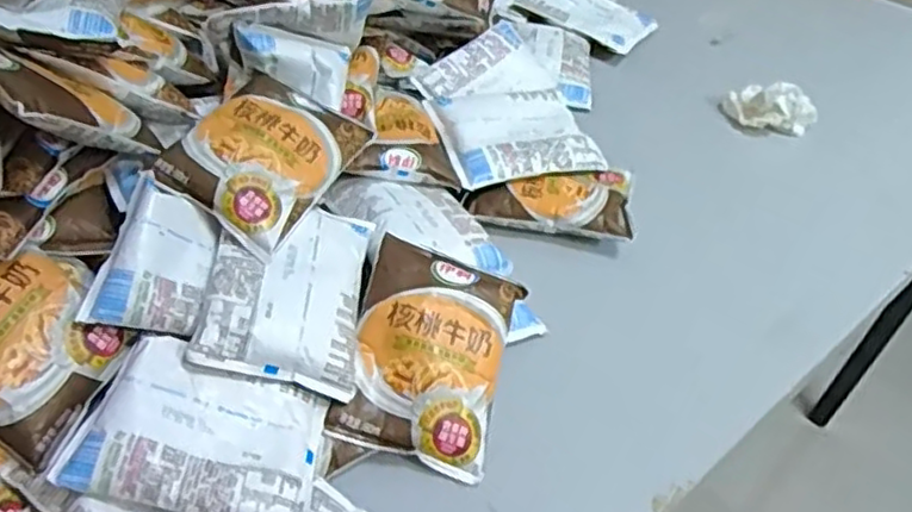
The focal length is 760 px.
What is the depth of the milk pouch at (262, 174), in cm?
48.9
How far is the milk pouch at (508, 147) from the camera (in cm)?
61.2
